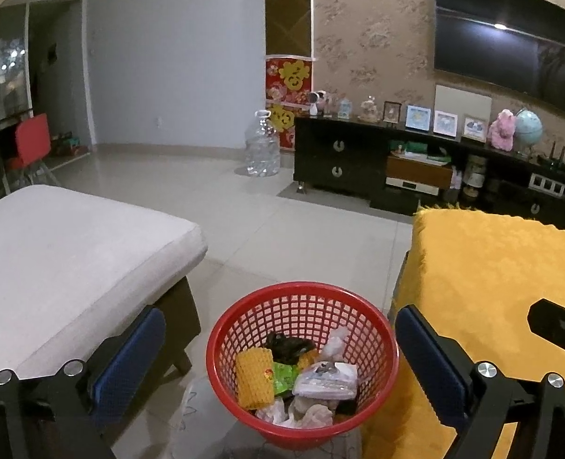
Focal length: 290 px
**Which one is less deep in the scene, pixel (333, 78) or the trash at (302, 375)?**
The trash at (302, 375)

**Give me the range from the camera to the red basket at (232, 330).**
333 millimeters

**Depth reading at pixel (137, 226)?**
471 millimeters

